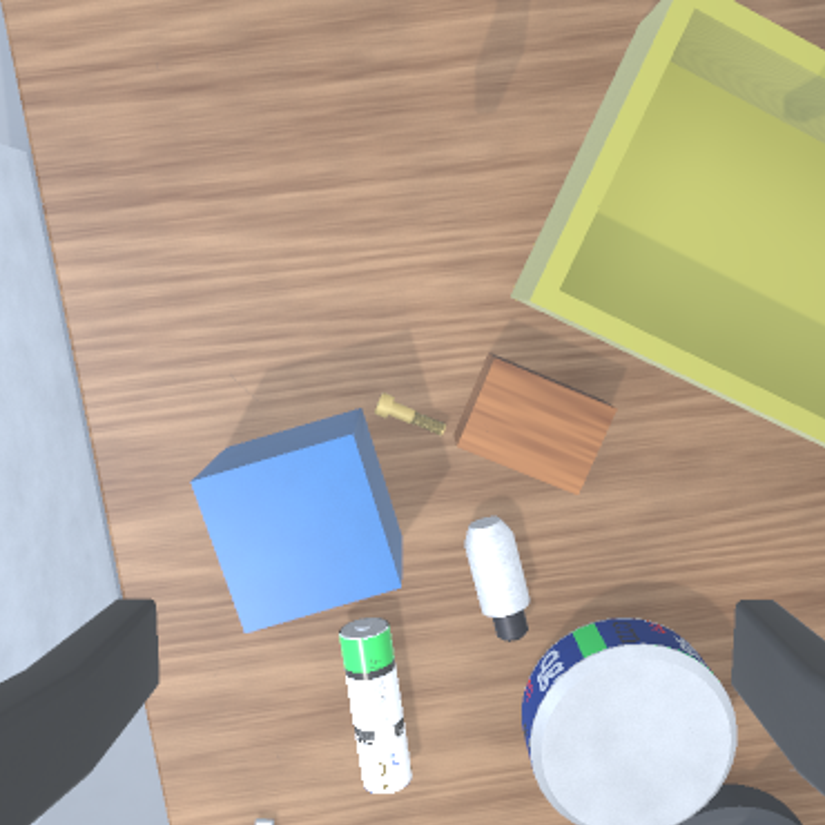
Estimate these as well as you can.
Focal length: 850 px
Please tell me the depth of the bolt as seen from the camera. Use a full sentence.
From the look of it, the bolt is 0.339 metres from the camera.

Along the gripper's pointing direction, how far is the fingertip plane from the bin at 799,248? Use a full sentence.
The approach depth from the fingertips to the bin is about 0.212 metres.

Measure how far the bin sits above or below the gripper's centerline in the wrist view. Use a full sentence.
In end-effector coordinates, the vertical delta from the gripper's pointing axis to the bin is 0.077 metres up.

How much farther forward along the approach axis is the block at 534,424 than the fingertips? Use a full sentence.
The forward offset of the block at 534,424 from the gripper's fingertips along the gripper's pointing direction is 0.188 metres.

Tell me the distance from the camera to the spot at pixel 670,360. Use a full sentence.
Along the camera's viewing axis, the spot at pixel 670,360 is 0.292 metres out.

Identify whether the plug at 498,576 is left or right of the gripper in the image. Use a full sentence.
In the photo, the plug at 498,576 is found to the right of the gripper.

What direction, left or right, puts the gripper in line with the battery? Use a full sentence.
The battery lies to the gripper's left.

